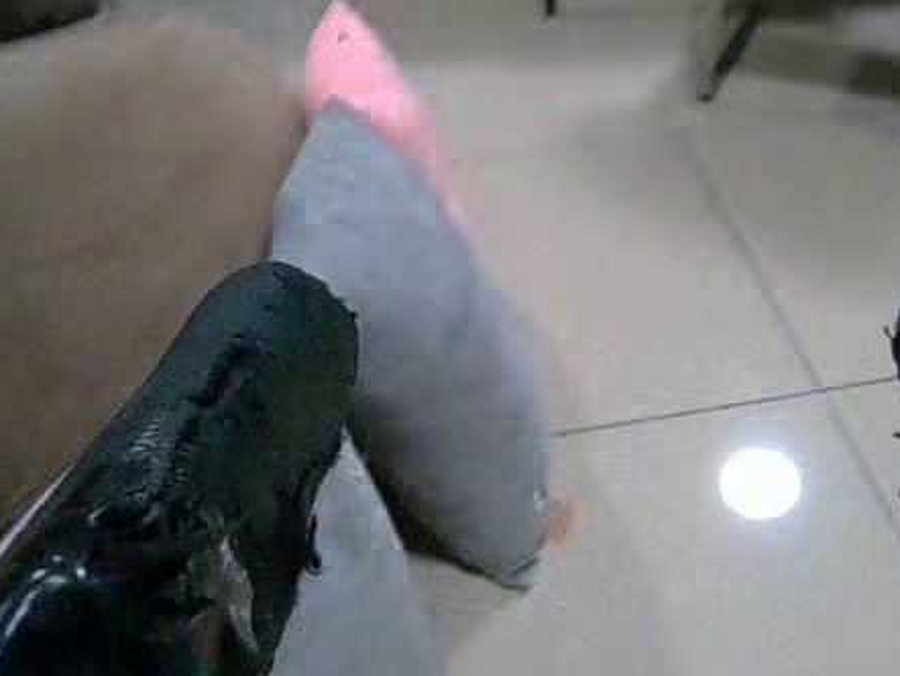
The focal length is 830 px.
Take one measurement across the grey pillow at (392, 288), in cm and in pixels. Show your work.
Real size ~ 42.4 cm
Opposite edges: (312, 129), (531, 566)
Size in pixels = sqrt((531 - 312)**2 + (566 - 129)**2) = 489 px
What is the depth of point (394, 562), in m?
0.545
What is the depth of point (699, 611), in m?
0.742
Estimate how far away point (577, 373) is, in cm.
95.0
